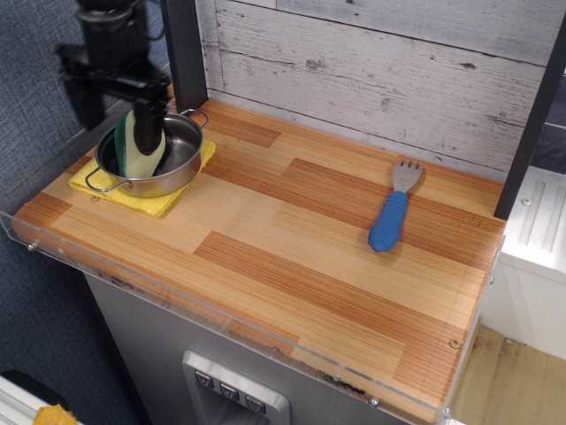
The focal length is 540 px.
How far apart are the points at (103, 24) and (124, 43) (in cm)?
2.7
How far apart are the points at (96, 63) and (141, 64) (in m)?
0.033
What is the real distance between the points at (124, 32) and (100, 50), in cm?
2.3
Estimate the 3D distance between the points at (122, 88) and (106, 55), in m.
0.034
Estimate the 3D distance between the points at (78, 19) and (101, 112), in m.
0.106
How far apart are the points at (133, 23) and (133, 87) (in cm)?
5.0
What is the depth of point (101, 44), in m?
0.395
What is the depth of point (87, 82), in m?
0.435
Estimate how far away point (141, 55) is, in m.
0.429
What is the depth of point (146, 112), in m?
0.418
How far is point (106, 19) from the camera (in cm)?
37.4
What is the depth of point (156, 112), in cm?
43.1
